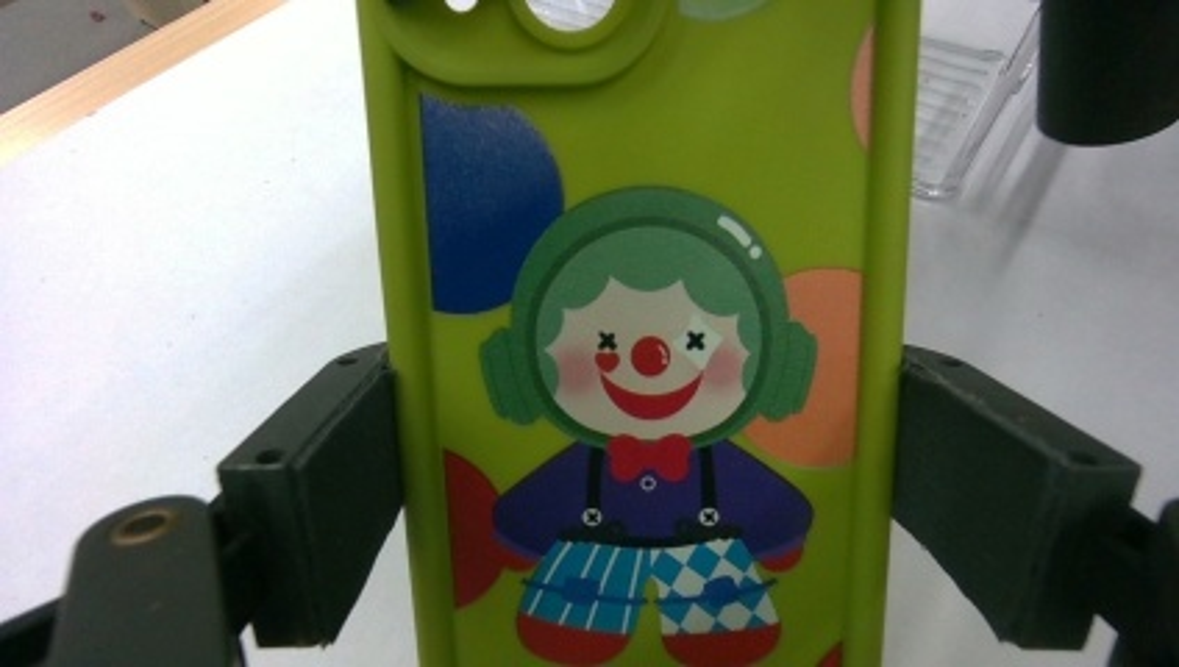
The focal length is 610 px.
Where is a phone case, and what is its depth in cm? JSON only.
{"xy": [640, 151], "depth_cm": 7.9}
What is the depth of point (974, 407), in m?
0.071
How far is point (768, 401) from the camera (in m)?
0.082
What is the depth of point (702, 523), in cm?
8.3
